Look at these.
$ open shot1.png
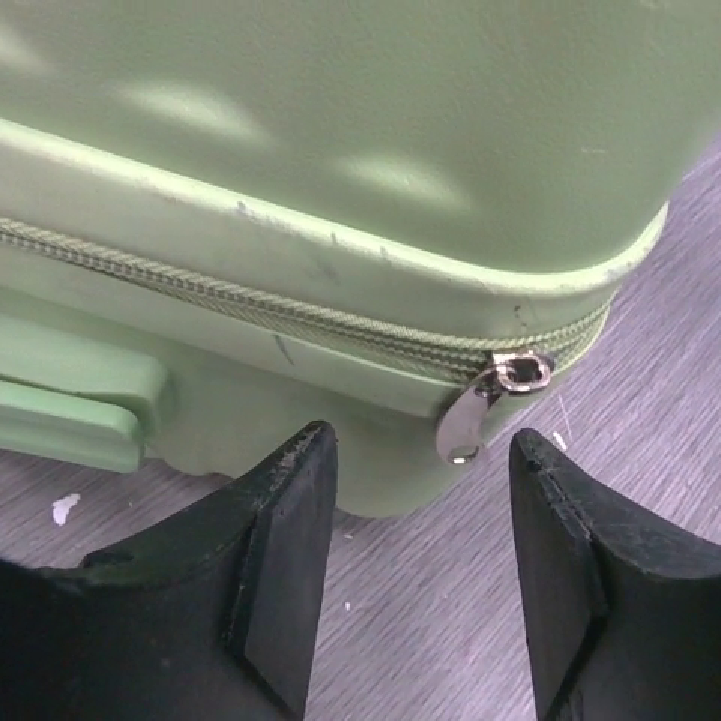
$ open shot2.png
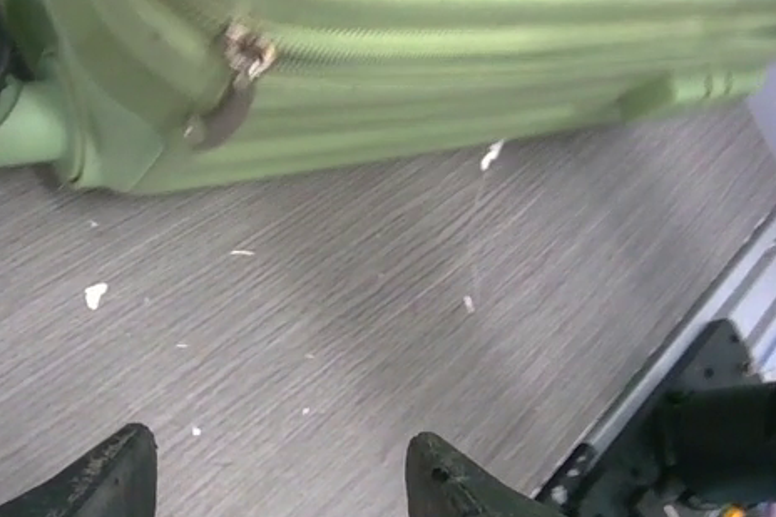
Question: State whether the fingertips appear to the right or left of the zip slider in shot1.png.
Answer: left

